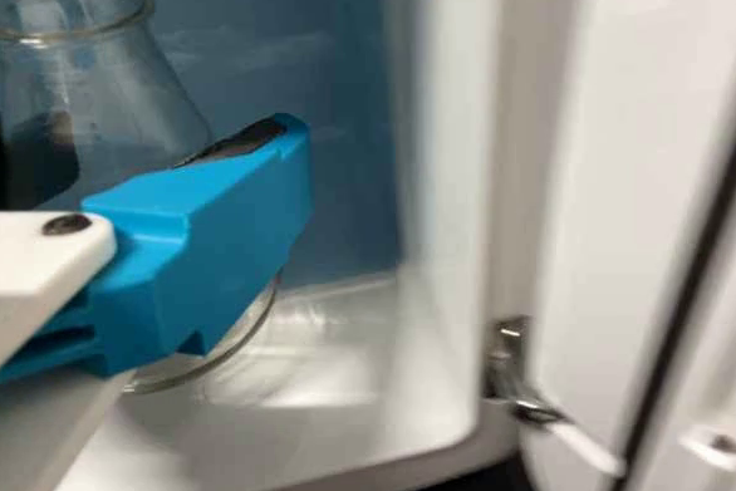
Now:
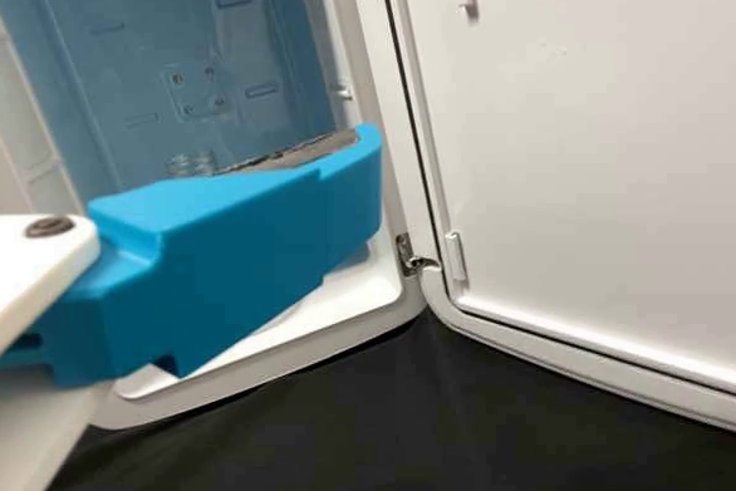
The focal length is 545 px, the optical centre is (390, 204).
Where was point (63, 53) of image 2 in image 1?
out of view
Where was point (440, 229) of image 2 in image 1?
[681, 406]
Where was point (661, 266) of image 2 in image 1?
out of view
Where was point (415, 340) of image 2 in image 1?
out of view
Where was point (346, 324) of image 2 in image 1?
[326, 485]
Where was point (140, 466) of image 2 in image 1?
out of view
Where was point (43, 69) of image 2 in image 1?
out of view
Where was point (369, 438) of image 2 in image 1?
out of view
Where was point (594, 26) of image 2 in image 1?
out of view
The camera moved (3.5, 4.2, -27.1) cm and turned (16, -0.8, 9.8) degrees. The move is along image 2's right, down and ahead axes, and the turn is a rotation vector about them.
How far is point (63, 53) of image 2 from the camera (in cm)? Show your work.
Match in image 1: out of view, so can't triangulate
Depth by eye ≈ 49.5 cm
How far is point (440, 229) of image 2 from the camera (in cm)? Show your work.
Match in image 1: (681, 406)
Lens distortion: small
With the camera's turn undone = (681, 406) rotated by (-16, 0.8, -9.8) degrees = (784, 540)
Disparity in x = 784 - 440 = 344 px
Pixels from centre = 784 - 390 = 394 px
Depth = (focal length × move right - pixels from centre × move ahead) / disparity = (545 × 3.5 - 394 × (-27.1)) / 344 = (1907.5 - (-10677.4)) / 344 = 12584.9 / 344 = 36.6 cm
